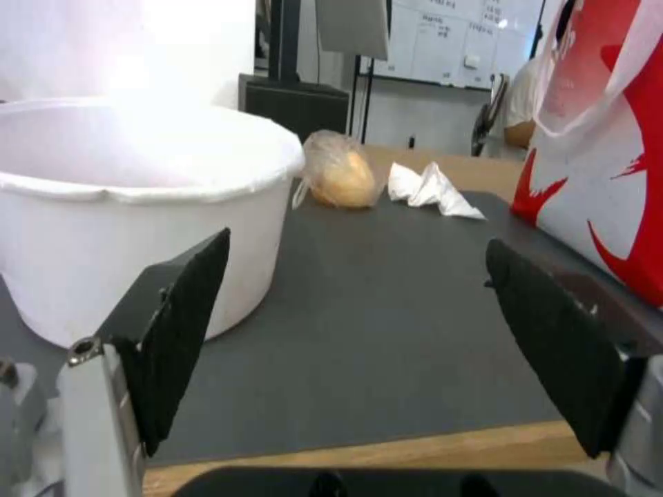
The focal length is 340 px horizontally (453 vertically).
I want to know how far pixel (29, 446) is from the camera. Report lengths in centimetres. 6.8 centimetres.
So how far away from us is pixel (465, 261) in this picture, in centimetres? 38.3 centimetres.
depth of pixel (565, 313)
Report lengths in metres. 0.082 metres.
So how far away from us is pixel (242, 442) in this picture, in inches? 7.0 inches.
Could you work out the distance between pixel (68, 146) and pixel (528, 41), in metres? 3.940 metres.
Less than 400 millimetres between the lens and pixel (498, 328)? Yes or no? Yes.
